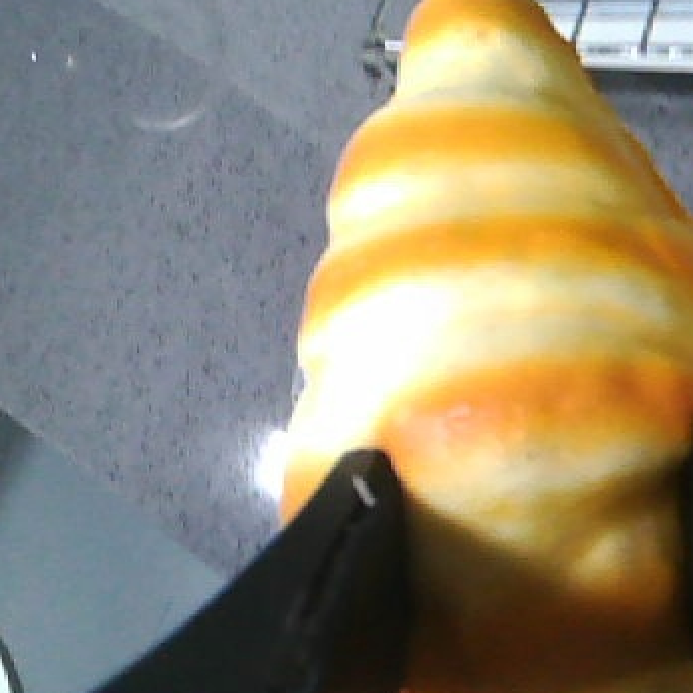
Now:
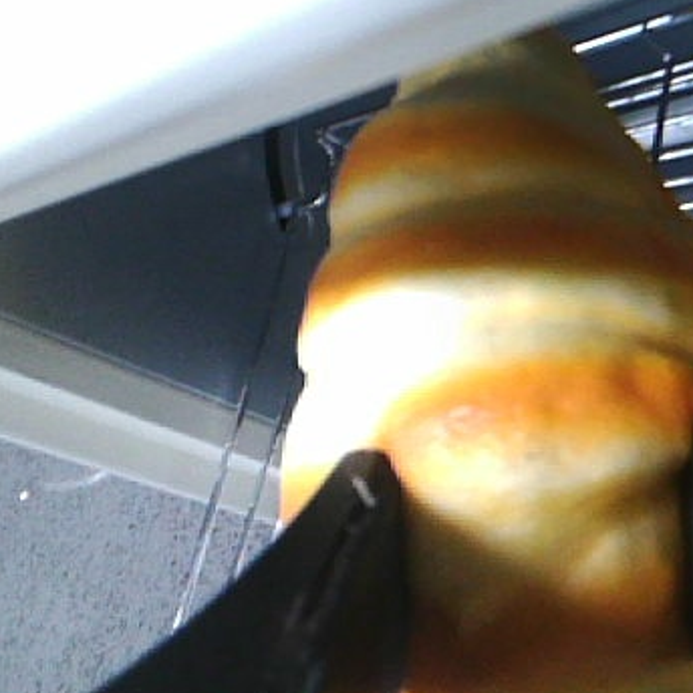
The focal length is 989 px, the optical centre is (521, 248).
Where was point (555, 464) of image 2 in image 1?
moved
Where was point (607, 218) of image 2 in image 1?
moved
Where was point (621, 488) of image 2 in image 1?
moved
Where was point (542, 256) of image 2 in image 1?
moved
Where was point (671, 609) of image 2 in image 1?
on the gripper
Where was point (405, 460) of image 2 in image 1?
moved
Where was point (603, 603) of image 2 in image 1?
moved
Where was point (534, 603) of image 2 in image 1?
moved
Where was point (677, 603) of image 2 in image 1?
on the gripper
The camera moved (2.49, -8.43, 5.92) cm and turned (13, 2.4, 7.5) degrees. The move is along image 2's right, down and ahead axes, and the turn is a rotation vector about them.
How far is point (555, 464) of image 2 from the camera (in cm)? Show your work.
Match in image 1: it moved, so can't triangulate
Depth ≈ 9.7 cm
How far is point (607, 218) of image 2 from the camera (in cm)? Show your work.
Match in image 1: it moved, so can't triangulate
Depth ≈ 11.5 cm
